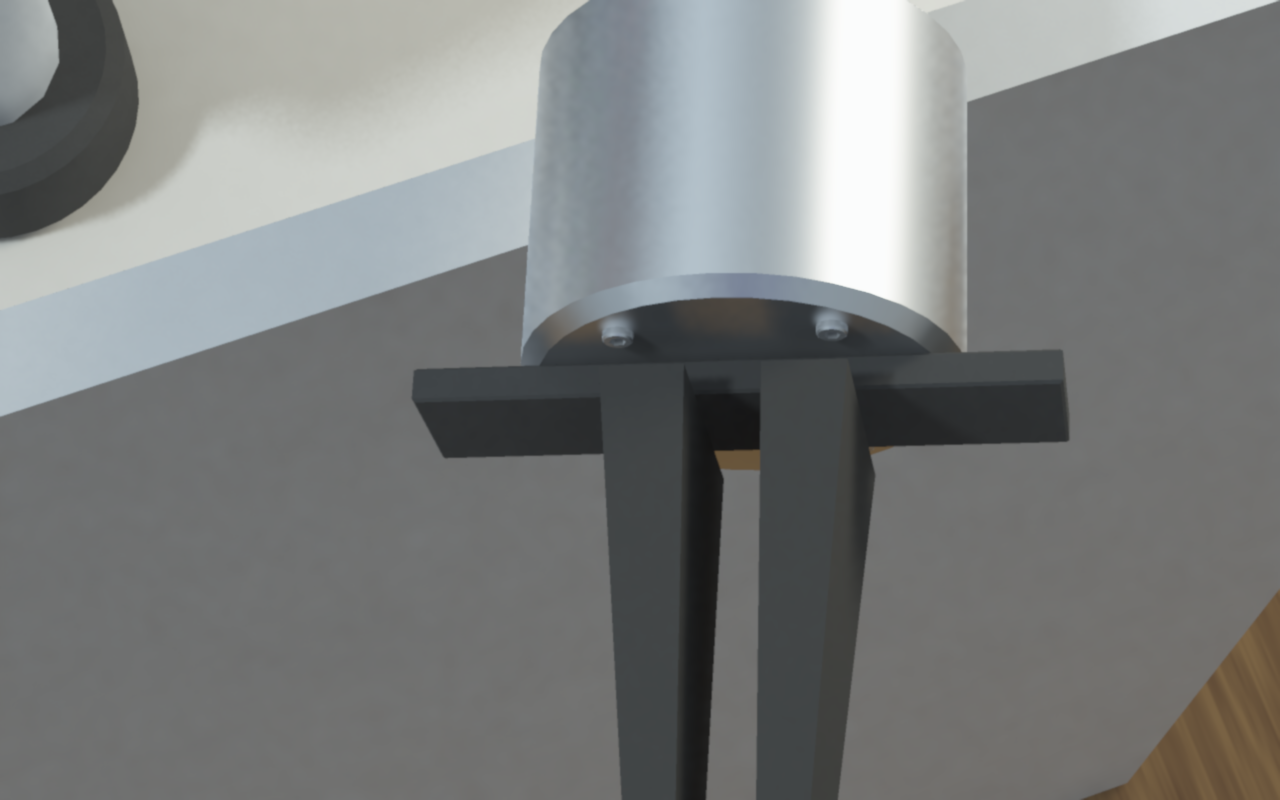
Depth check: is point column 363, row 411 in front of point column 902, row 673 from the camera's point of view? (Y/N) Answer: Y.
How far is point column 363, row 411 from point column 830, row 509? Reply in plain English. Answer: approx 188mm
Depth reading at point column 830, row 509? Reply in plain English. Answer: Around 494mm.
